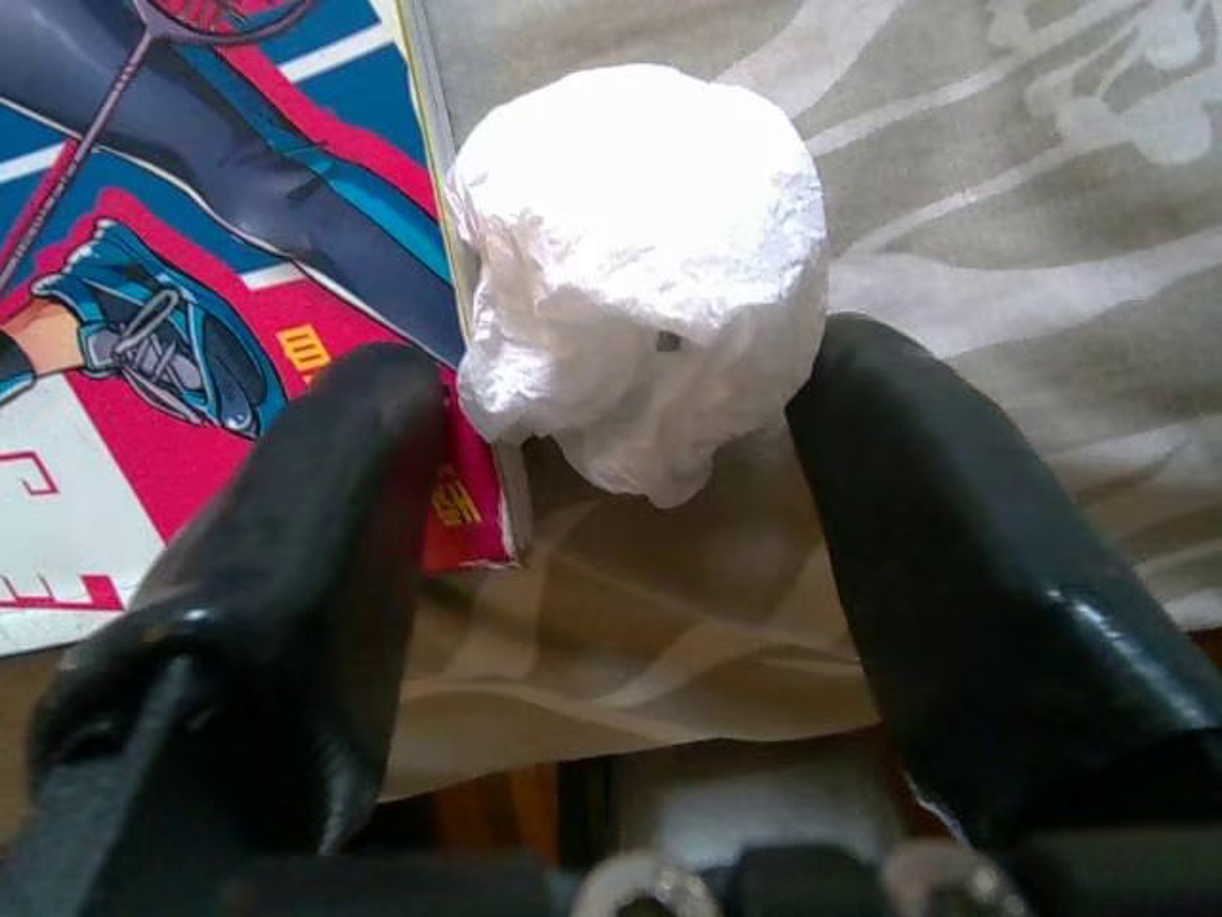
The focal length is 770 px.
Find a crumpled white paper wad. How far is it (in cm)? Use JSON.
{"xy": [642, 266], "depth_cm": 7.5}
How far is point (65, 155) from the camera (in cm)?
10.5
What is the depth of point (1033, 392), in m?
0.10
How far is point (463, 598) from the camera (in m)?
0.12
